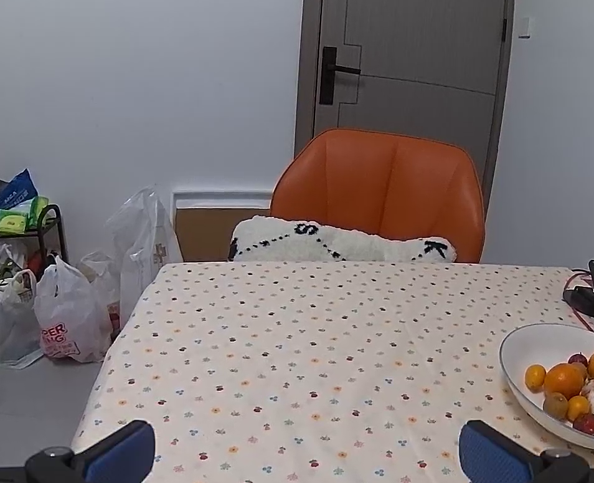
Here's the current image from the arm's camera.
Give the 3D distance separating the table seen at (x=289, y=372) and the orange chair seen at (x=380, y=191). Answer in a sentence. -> Measured in 3D, the distance from the table seen at (x=289, y=372) to the orange chair seen at (x=380, y=191) is 68.0 cm.
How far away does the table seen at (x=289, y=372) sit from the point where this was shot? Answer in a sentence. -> From where the picture was taken, the table seen at (x=289, y=372) is about 44.9 cm away.
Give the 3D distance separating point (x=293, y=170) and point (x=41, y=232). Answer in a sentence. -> distance from point (x=293, y=170) to point (x=41, y=232) is roughly 117.3 cm
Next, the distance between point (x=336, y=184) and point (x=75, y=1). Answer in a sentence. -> A string stretched from point (x=336, y=184) to point (x=75, y=1) would measure 138.6 cm.
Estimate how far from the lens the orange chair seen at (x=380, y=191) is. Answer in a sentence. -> The distance between the camera and the orange chair seen at (x=380, y=191) comes out to 105.2 cm.
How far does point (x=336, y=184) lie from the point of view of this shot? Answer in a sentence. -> Looking through the camera, point (x=336, y=184) is about 106.0 cm away.
